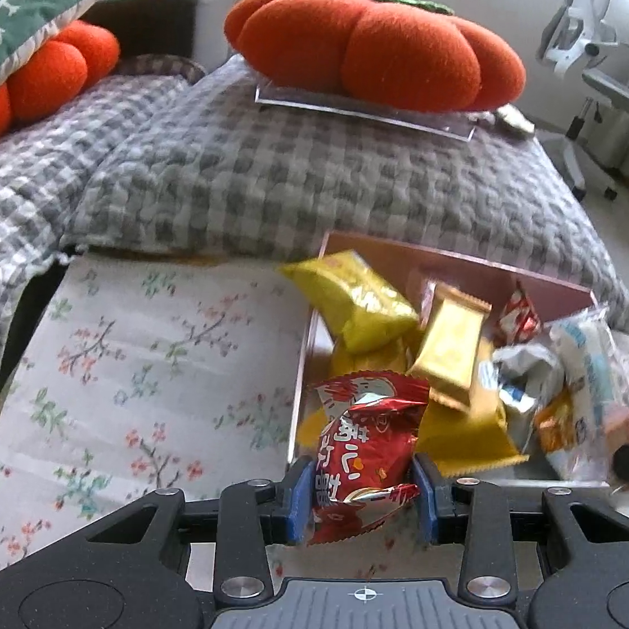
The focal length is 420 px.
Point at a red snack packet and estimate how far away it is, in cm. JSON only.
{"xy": [365, 447], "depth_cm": 14.1}
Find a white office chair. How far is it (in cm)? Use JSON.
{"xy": [607, 81], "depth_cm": 110.3}
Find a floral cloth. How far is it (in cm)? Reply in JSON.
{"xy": [152, 380], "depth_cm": 25.8}
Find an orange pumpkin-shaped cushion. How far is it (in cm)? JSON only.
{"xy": [377, 48], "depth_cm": 31.0}
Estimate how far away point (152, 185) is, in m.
0.296
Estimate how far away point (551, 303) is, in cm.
36.2
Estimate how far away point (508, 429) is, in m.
0.244
